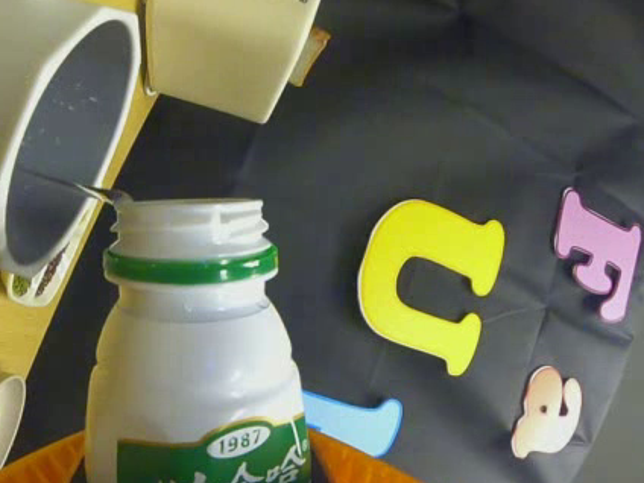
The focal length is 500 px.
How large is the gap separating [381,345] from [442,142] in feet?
1.345

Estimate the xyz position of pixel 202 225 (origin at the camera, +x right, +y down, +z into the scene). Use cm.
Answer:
(-2.3, -0.4, 9.3)

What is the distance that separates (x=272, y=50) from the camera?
41.1 cm

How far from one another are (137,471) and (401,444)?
31.25 inches

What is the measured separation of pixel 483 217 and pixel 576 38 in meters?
0.477

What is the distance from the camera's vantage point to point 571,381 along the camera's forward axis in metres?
0.918

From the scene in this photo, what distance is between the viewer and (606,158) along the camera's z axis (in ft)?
3.257

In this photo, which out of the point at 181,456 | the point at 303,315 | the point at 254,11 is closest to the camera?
the point at 181,456

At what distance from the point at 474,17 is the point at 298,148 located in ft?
1.636

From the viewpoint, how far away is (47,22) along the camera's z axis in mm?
67

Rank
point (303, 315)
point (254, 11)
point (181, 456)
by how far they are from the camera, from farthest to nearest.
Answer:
point (303, 315), point (254, 11), point (181, 456)

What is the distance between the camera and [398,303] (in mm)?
799

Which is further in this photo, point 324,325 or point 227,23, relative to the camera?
point 324,325

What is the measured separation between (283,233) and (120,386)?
0.660 metres

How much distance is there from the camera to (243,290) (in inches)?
3.88

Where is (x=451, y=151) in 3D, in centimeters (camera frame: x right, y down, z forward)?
(23.7, -18.0, 85.7)

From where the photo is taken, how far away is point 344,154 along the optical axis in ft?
2.597

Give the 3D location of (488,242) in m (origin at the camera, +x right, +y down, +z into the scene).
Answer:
(0.303, 0.001, 0.866)

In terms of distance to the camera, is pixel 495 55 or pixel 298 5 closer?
pixel 298 5

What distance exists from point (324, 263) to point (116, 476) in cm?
67.7

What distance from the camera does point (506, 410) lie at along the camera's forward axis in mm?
858

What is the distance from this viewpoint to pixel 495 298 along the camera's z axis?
862 millimetres

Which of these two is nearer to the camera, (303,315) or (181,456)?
(181,456)
